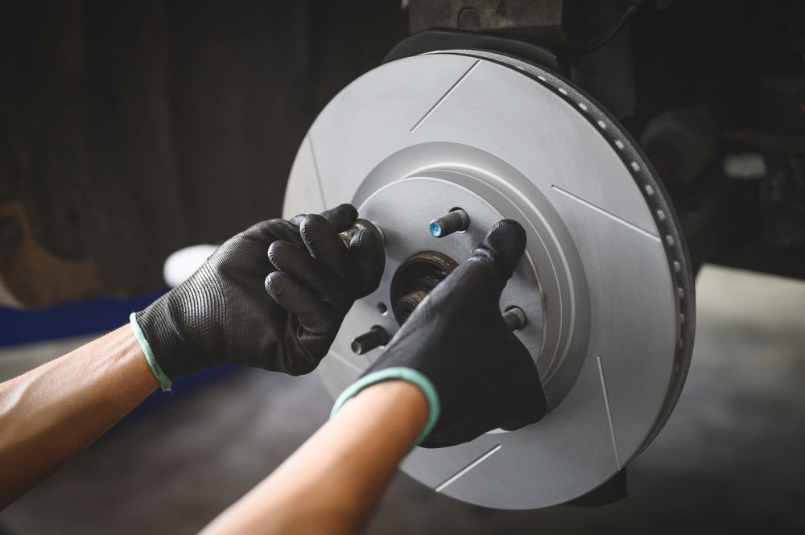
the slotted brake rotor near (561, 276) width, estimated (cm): 31.9
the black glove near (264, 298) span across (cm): 11.3
